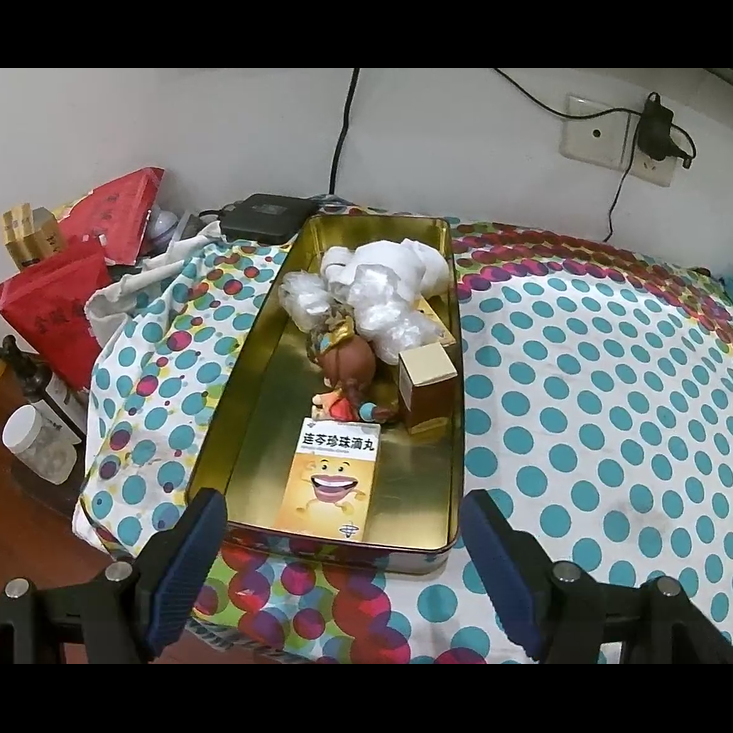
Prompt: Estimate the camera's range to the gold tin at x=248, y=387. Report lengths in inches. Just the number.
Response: 11.1

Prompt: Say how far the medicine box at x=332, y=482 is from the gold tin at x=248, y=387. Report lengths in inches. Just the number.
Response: 4.2

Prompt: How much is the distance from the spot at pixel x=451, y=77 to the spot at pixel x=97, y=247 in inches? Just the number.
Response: 18.1

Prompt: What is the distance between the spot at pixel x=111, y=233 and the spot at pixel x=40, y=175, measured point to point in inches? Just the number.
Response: 14.7

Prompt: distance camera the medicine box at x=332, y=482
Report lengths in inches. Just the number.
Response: 8.6

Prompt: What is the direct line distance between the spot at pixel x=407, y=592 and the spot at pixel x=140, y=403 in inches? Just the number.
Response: 10.8

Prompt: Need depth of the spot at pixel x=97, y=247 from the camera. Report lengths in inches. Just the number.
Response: 13.8

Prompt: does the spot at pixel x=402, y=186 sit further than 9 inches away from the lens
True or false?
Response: True.

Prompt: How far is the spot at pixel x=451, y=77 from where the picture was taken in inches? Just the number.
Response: 14.2

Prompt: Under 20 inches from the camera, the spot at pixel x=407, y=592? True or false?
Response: True.

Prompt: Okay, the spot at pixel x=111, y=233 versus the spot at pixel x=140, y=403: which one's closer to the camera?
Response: spot at pixel x=140, y=403

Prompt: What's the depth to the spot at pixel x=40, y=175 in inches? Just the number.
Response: 20.5

